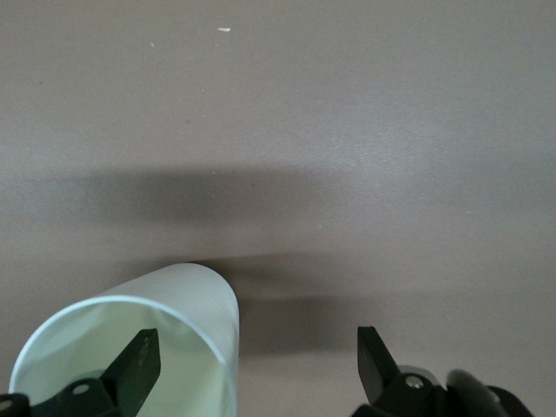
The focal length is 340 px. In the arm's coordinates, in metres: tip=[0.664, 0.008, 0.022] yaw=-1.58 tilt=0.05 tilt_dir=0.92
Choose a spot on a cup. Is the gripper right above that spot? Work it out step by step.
Cup: at (184, 300)
Going straight down, the gripper lands at: (257, 332)
Offset right in the image ≈ -0.023 m
Offset up in the image ≈ 0.030 m
Image right, in the arm's axes = (cos(yaw), sin(yaw)) = (cos(-1.58), sin(-1.58)) = (-0.009, -1.000)
Image up, in the arm's axes = (-sin(yaw), cos(yaw)) = (1.000, -0.009)
Move = offset right × image right + offset up × image up = -0.023 × (-0.009, -1.000) + 0.030 × (1.000, -0.009) = (0.030, 0.023) m
Target = tip + move = (0.664, 0.008) + (0.030, 0.023) = (0.694, 0.031) m
Distance to move = √(0.030² + 0.023²) = 0.038 m
Lined up (within 0.02 m)? 0.038 ≥ 0.02, so no
